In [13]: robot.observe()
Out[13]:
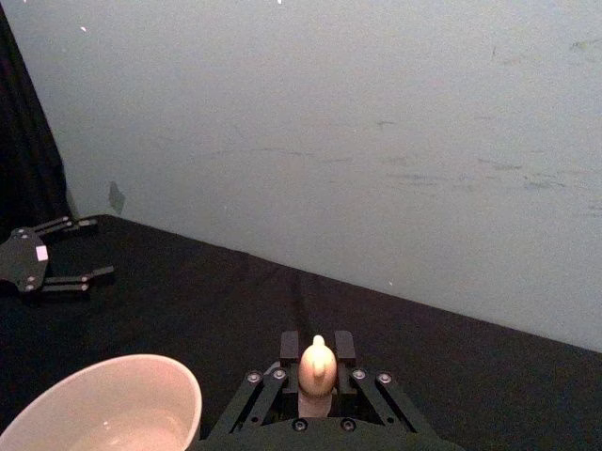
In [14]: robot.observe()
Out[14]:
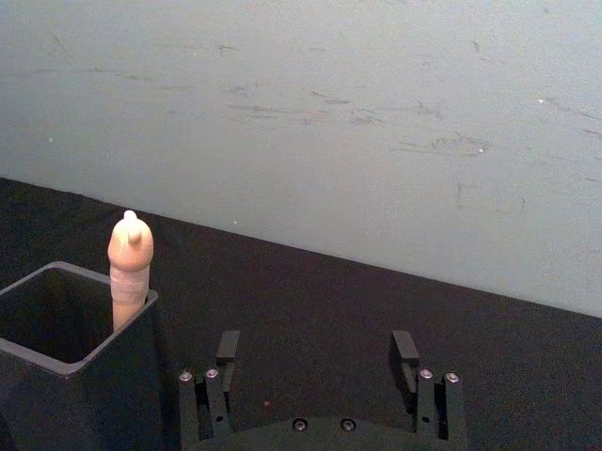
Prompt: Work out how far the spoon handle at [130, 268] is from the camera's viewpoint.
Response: 5.8 inches

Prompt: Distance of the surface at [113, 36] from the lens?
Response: 16.7 inches

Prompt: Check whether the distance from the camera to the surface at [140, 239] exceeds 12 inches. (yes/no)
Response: no

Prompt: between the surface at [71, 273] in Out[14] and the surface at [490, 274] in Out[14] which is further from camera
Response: the surface at [490, 274] in Out[14]

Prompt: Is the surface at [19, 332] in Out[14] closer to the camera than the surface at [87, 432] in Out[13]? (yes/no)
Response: yes

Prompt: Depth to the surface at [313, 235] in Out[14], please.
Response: 18.0 inches

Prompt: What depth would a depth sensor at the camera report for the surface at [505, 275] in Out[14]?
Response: 16.1 inches

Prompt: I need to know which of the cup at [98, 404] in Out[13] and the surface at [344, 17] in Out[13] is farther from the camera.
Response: the surface at [344, 17] in Out[13]

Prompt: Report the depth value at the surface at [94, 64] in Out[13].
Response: 26.4 inches

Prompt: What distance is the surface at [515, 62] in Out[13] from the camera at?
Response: 12.8 inches

